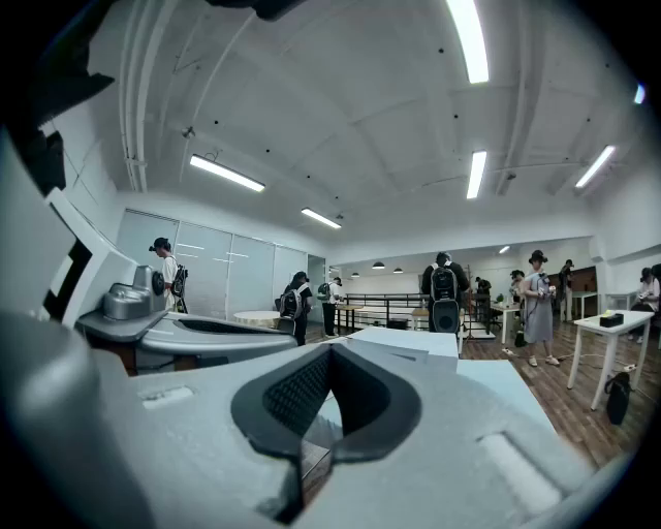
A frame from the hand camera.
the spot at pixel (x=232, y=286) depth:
2.77 m
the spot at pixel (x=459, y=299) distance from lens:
1.63 m
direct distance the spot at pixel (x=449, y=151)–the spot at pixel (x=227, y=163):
4.17 m
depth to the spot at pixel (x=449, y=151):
2.04 m
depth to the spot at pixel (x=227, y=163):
2.38 m
